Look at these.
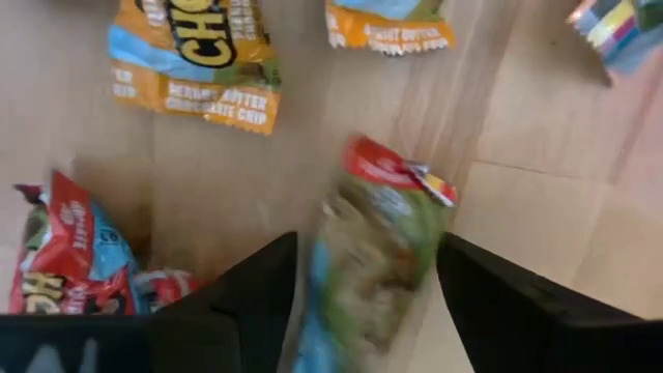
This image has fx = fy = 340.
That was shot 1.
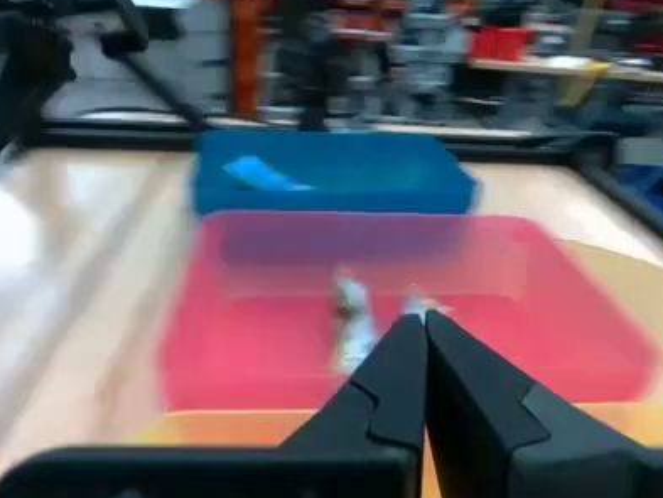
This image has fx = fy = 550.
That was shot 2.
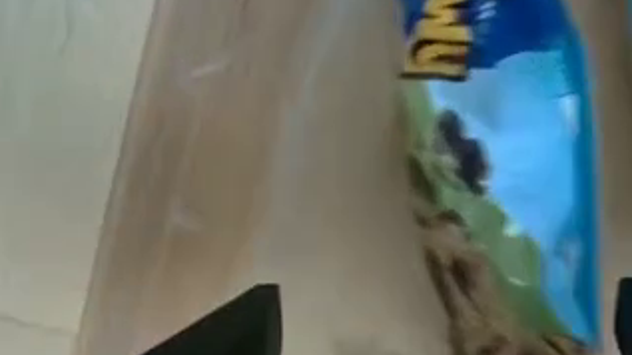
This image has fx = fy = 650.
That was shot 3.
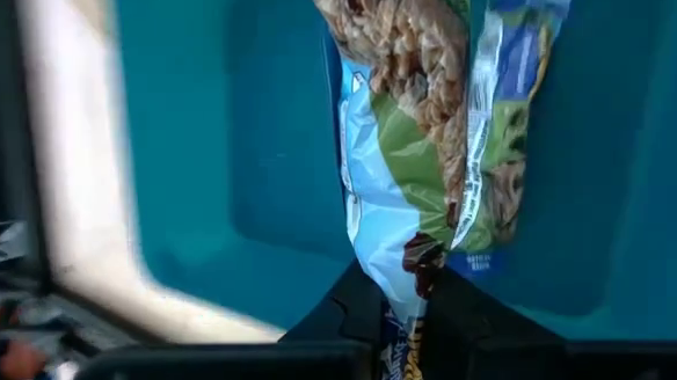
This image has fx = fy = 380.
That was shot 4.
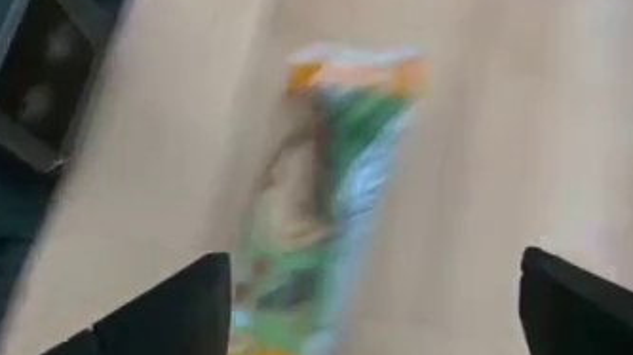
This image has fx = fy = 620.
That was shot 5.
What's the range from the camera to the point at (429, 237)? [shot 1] 96 mm
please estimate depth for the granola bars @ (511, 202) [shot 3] 98 mm
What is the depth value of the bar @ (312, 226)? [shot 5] 155 mm
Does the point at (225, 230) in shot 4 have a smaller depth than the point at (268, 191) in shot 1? no
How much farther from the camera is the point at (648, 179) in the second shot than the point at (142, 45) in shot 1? 2554 mm
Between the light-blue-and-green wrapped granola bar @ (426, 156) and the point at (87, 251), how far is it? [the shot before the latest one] 420 mm
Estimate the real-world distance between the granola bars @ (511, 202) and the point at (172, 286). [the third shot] 68 mm
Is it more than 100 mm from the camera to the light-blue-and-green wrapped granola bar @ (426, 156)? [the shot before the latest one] no
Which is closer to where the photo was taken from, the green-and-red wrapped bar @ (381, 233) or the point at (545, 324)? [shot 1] the point at (545, 324)
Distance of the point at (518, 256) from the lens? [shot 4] 183 mm
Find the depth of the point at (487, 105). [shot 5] 201 mm
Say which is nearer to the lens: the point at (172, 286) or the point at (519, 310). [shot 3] the point at (519, 310)
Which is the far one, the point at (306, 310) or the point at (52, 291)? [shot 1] the point at (306, 310)
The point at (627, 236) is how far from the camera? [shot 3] 128 mm
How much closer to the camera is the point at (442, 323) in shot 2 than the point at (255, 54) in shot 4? 142 mm
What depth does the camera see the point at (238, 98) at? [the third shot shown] 121 mm
